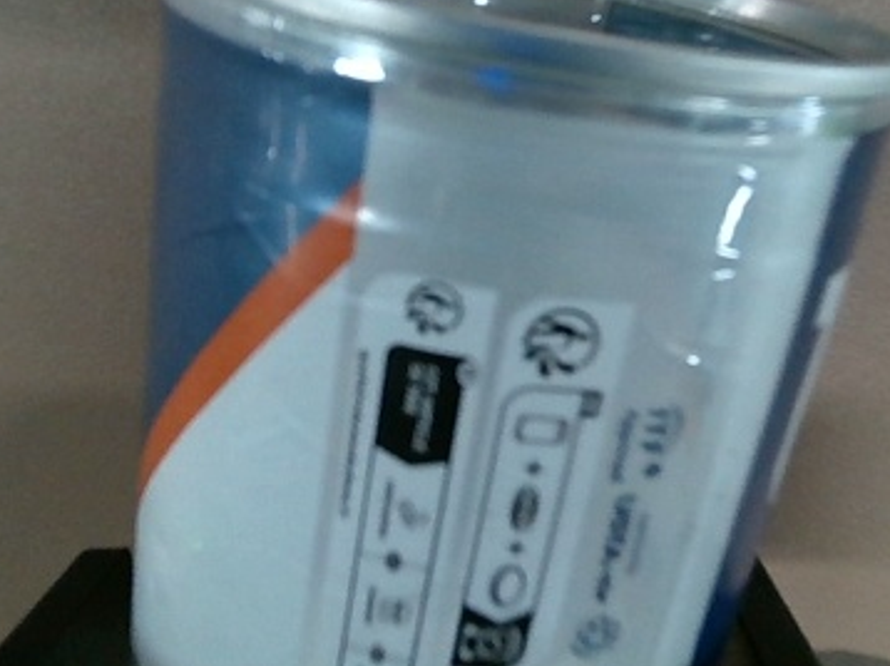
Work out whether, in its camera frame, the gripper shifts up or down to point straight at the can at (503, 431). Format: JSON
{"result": "up"}
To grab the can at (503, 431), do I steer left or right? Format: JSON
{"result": "right"}
